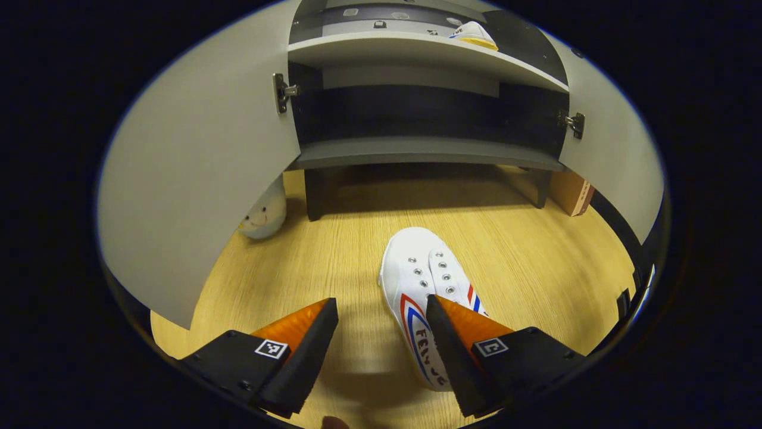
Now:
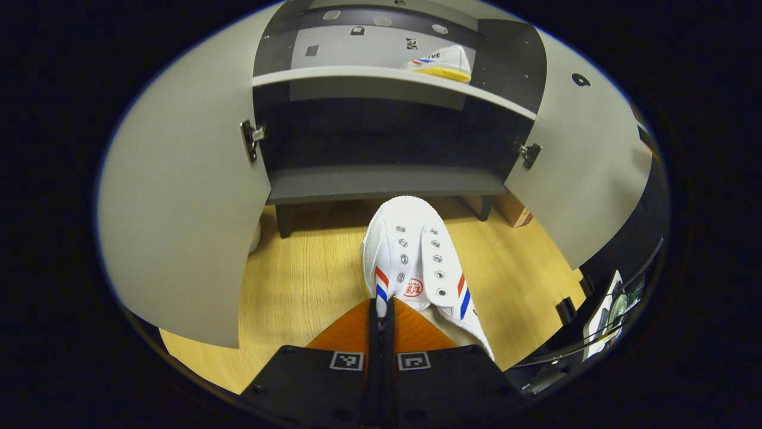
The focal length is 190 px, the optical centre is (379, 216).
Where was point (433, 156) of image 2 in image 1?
[478, 136]
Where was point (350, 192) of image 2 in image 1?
[390, 156]
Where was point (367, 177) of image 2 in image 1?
[409, 146]
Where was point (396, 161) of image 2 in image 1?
[440, 137]
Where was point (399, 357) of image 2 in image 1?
on the gripper
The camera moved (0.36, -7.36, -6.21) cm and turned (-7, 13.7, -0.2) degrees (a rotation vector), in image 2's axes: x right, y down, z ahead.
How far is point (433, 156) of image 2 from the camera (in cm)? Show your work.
Same point in image 1: (478, 136)
Lens distortion: too large to triangulate
Depth ≈ 39.7 cm
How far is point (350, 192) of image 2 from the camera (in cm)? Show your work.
Same point in image 1: (390, 156)
Lens distortion: too large to triangulate
Depth ≈ 27.7 cm
